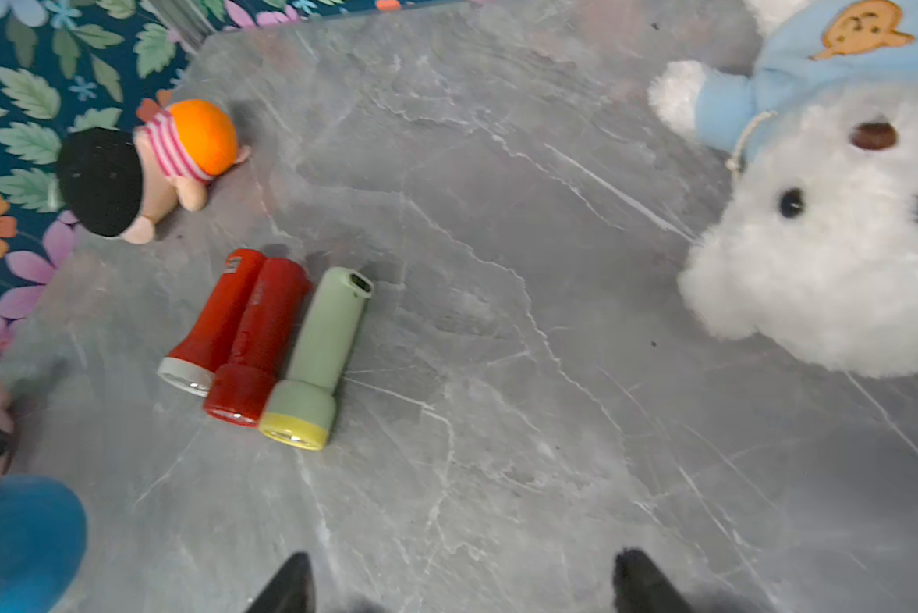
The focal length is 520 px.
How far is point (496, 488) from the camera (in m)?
0.31
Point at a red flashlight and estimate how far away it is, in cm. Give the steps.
Position in the image: (247, 375)
Opposite edges: (227, 421), (294, 261)
Size in pixels = sqrt((294 - 227)^2 + (421 - 261)^2) = 173 px
Physical size: about 12.4 cm
Distance from the camera = focal length * physical size / size in pixels = 520 * 12.4 / 173 = 37.3 cm
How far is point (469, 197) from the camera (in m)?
0.42
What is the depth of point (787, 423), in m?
0.27
